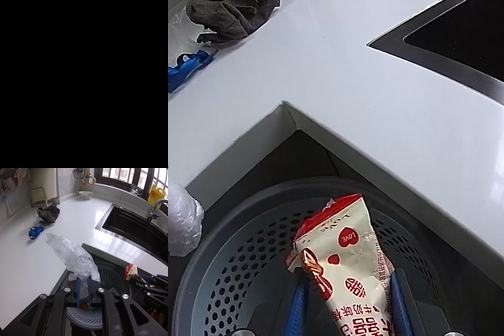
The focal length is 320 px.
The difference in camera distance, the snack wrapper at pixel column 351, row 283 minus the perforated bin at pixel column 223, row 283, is -20.4 cm.
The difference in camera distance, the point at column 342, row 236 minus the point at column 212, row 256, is -17.9 cm.
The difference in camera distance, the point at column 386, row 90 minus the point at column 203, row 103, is -8.2 cm.
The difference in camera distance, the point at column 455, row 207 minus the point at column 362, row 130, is -5.5 cm.
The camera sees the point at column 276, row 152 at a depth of 29.4 cm.
